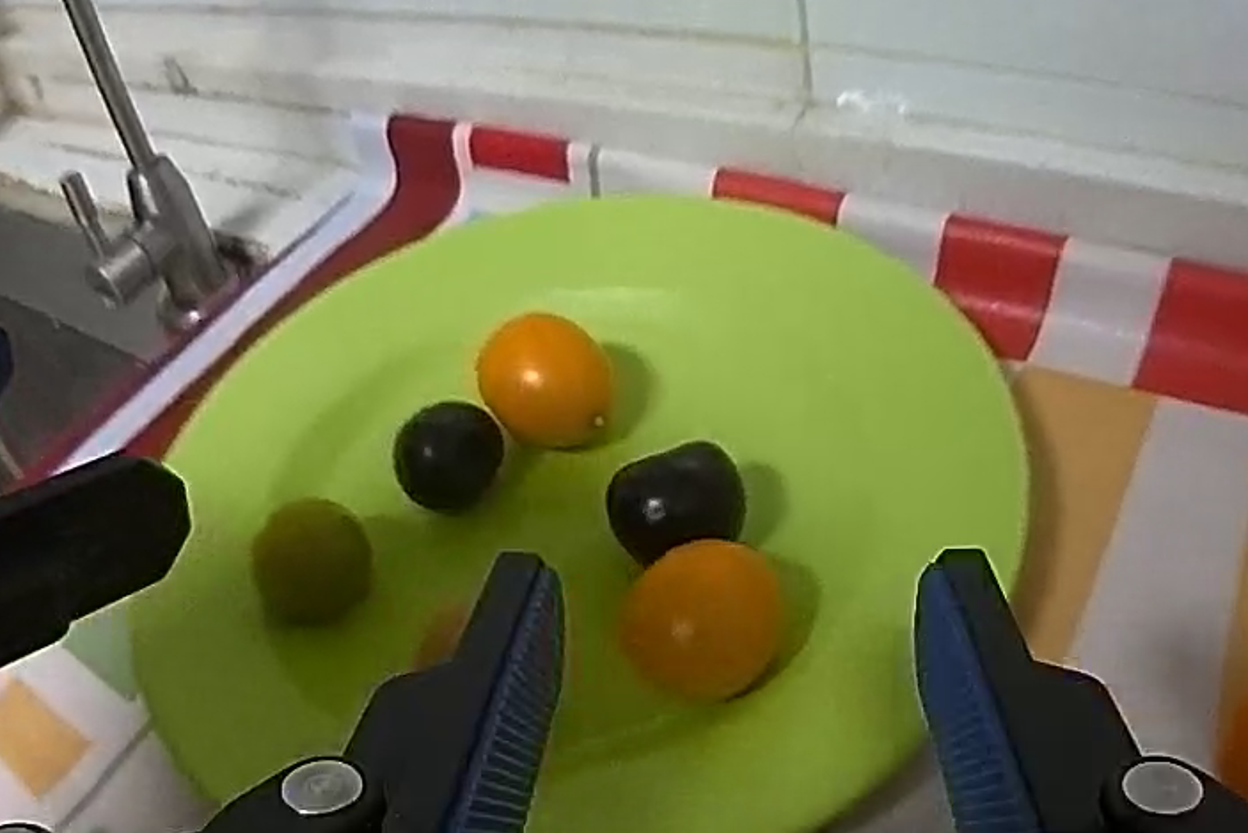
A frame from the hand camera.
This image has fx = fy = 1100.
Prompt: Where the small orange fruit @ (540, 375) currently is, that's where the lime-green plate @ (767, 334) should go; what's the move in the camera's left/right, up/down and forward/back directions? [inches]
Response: 2.2 to the left; 0.3 down; 1.1 back

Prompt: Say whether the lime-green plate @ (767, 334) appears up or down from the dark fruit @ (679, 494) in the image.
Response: up

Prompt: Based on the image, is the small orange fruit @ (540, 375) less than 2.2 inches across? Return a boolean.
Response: True

